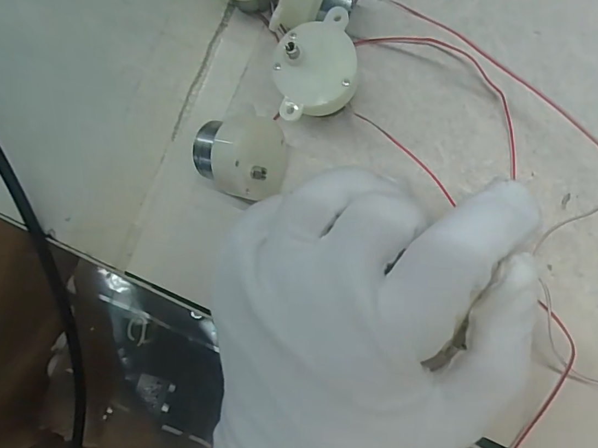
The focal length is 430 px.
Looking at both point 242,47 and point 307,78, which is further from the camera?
point 242,47

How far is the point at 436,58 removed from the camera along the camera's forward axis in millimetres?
175

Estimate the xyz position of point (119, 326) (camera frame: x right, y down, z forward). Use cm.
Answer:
(-21.5, 12.4, 54.4)

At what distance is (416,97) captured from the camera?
177 mm

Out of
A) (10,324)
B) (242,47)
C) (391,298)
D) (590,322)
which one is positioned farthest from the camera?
(10,324)

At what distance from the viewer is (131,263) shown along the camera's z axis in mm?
198

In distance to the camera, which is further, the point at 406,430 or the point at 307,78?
the point at 307,78

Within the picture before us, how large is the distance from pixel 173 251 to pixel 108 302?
444 mm

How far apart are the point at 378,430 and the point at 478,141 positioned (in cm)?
11.4

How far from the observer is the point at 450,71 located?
0.174 m

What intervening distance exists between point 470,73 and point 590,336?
112 mm

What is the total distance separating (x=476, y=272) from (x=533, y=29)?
0.365 ft

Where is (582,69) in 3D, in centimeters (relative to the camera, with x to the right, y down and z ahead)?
(11.2, -6.1, 16.2)

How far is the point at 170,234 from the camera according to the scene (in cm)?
19.3

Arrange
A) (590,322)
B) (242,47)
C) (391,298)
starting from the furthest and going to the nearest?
(242,47)
(590,322)
(391,298)

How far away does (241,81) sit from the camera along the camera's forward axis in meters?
0.192

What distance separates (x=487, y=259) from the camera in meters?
0.124

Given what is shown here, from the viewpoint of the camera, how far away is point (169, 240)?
0.632ft

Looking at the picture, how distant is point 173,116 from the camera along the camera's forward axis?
0.196m

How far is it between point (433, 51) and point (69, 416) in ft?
2.157

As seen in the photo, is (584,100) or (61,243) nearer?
(584,100)

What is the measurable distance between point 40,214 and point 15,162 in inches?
0.96

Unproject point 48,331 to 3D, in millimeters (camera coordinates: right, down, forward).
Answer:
(-311, 134, 569)
